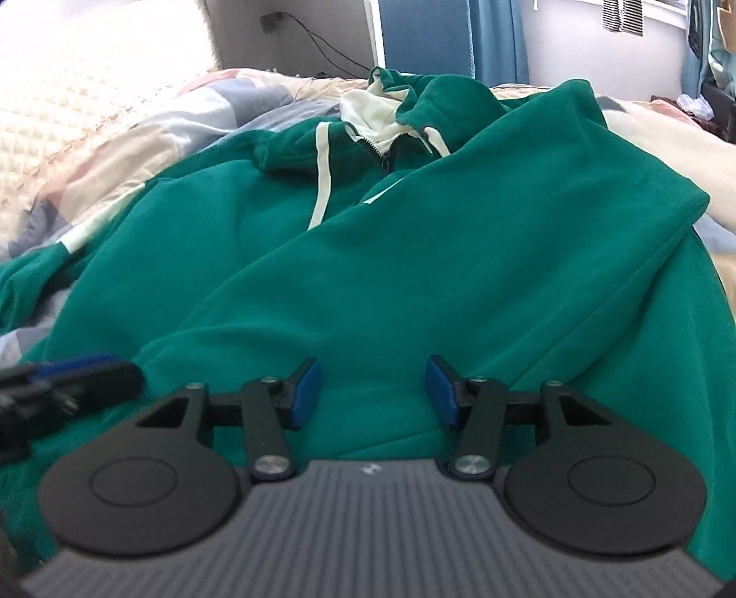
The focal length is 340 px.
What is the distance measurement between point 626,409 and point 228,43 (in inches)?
58.23

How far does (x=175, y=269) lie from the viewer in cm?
23.6

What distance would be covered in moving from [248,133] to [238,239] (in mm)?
242

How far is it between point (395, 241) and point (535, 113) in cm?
16.9

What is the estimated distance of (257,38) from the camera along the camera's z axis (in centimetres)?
109.5

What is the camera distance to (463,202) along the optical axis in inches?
8.46

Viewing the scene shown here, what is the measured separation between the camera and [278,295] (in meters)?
0.20

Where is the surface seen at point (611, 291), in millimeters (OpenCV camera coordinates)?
(111, 2, 133)

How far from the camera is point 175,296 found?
0.22 metres

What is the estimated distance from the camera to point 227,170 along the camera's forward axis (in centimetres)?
34.7

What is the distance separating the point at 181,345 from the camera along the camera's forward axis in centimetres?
16.5

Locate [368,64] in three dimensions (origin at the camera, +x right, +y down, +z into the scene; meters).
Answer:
(-0.031, -0.928, 1.205)

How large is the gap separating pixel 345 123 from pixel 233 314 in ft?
0.78

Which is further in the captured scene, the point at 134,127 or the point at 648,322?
the point at 134,127

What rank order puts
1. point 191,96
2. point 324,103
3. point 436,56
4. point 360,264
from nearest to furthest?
point 360,264, point 191,96, point 324,103, point 436,56

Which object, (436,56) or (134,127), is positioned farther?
(436,56)

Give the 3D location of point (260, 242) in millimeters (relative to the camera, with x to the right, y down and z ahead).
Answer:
(-98, -38, 276)

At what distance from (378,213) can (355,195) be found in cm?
10.0

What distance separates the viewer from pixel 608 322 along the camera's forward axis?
5.01 inches

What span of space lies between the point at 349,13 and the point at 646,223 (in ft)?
4.71

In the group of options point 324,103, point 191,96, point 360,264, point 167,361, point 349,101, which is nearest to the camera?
point 167,361

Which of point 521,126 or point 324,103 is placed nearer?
point 521,126

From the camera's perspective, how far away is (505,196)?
0.689ft
